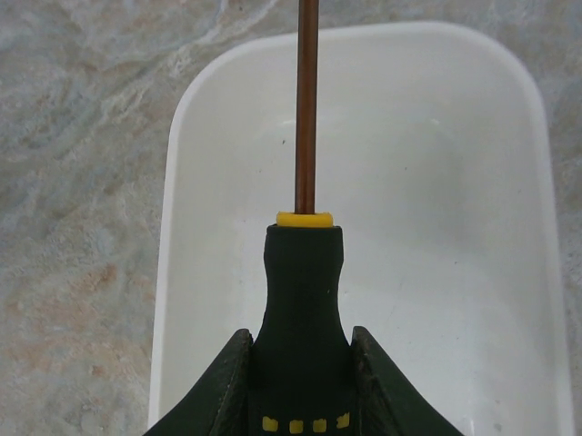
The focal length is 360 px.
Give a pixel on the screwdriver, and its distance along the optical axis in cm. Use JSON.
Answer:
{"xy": [303, 291], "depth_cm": 7.8}

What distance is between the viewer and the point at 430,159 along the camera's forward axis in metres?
0.21

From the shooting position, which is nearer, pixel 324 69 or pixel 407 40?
pixel 407 40

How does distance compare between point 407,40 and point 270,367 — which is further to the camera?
point 407,40

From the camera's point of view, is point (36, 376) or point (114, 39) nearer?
point (36, 376)

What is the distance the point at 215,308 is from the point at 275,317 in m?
0.14

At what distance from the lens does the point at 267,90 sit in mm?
196

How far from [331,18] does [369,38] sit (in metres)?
0.09

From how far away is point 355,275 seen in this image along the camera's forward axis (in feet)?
0.68

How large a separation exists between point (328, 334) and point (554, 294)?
0.10 meters

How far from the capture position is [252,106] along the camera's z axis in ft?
0.67

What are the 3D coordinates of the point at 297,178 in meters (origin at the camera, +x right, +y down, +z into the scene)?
(0.001, -0.010, 0.089)

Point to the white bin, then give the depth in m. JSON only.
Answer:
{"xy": [436, 182], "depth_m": 0.205}

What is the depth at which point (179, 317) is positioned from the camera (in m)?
0.17

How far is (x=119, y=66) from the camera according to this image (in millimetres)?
265

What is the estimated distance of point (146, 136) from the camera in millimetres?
251

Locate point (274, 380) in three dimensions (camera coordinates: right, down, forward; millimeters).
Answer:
(-4, 30, 67)

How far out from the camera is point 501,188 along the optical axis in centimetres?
17.0

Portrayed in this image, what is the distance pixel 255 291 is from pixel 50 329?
0.15 metres
